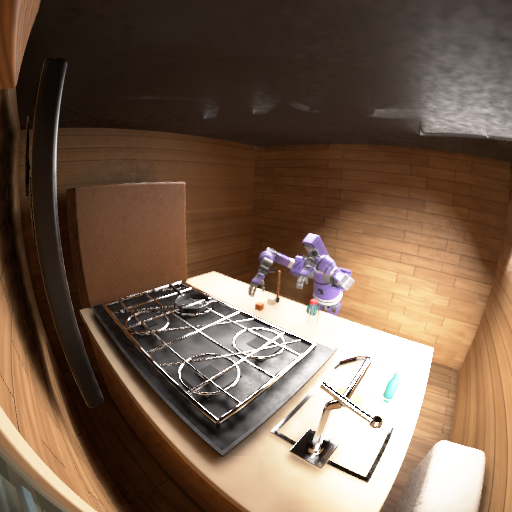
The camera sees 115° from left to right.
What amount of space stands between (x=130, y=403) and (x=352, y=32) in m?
1.985

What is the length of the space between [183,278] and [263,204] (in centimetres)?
185.7

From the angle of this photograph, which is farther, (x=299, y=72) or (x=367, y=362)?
(x=299, y=72)

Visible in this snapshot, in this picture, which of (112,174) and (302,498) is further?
(112,174)

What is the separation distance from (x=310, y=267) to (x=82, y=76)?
5.798ft

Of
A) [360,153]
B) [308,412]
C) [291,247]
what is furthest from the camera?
[291,247]

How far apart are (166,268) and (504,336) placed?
8.991ft

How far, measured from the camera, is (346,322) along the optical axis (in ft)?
5.403

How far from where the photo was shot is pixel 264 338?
53.48 inches

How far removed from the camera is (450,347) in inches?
86.37

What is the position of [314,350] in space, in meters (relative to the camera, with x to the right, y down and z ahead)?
(0.321, 0.518, 1.308)

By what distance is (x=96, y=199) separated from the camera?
1502 mm

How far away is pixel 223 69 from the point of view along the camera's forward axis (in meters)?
0.968

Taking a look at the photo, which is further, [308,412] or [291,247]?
[291,247]

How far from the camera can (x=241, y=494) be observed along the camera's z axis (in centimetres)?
54.8

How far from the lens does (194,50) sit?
766 mm

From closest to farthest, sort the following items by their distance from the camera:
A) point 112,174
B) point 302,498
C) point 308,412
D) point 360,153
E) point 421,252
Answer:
point 302,498 < point 308,412 < point 112,174 < point 421,252 < point 360,153

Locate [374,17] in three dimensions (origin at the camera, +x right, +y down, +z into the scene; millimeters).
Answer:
(353, -711, 460)

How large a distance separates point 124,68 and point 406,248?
2.865 meters

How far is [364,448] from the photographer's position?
0.702 metres

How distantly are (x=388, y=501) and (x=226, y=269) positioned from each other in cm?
320.1

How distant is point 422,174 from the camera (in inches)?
85.30

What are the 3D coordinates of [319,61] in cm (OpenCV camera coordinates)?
(26.8, -82.1, 83.3)
